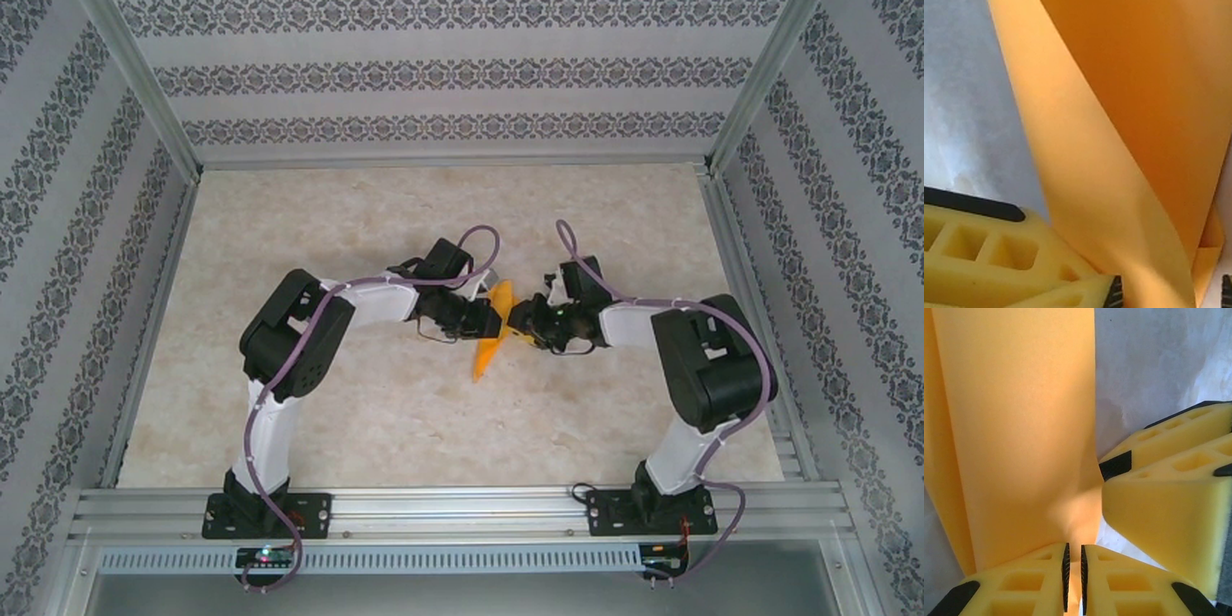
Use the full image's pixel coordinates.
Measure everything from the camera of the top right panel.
The range from the camera to the spot at pixel (x=976, y=207) is 13.5 cm.
From the viewpoint of this photo, the spot at pixel (x=1026, y=178) is 16.9 cm away.
The camera sees the spot at pixel (x=960, y=299) at a depth of 12.1 cm.
The distance between the lens and the paper at (x=1145, y=30) is 8.5 cm.
